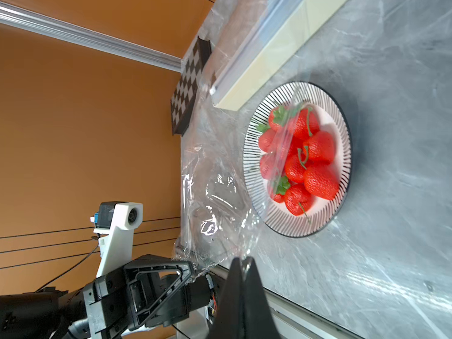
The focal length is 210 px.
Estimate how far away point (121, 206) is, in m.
0.272
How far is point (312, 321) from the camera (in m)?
0.290
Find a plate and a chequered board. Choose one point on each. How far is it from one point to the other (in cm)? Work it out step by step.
Plate: at (287, 224), depth ≈ 29.7 cm
Chequered board: at (185, 94), depth ≈ 70.4 cm
Offset across the image ≈ 38.2 cm
Depth offset = 70.4 - 29.7 = 40.7 cm
Straight-line distance = √(offset across the image² + depth offset²) = √(38.2² + 40.7²) = 55.8 cm
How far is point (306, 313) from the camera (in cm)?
29.8
